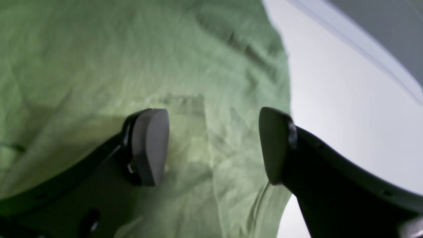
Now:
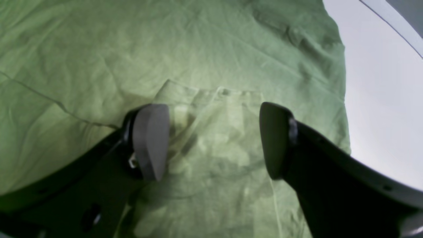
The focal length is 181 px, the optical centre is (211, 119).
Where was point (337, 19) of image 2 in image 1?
[281, 27]
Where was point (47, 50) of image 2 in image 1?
out of view
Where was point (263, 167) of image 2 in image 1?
[208, 181]
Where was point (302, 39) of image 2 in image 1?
[247, 46]
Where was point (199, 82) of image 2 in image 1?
[132, 90]
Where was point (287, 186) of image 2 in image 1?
[235, 200]
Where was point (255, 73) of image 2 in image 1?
[199, 80]
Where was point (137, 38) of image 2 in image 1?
[53, 40]
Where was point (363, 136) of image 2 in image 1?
hidden
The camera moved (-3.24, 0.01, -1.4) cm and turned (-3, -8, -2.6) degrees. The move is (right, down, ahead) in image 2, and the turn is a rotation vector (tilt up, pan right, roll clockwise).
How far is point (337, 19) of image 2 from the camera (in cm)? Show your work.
In image 1: (281, 27)
Lens distortion: small
Without the rotation = (281, 27) rotated by (3, 8, 2.6) degrees = (319, 12)
Shift in x = 319 - 337 = -18 px
Pixels from centre = 319 - 211 = 108 px
Depth = (focal length * move right - pixels from centre * move ahead) / shift = (181 * (-3.24) - 108 * (-1.4)) / (-18) = (-586.44 - (-151.2)) / (-18) = -435.24 / (-18) = 24.2 cm
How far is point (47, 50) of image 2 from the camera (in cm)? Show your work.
In image 1: out of view, so can't triangulate
Depth by eye ≈ 14.6 cm
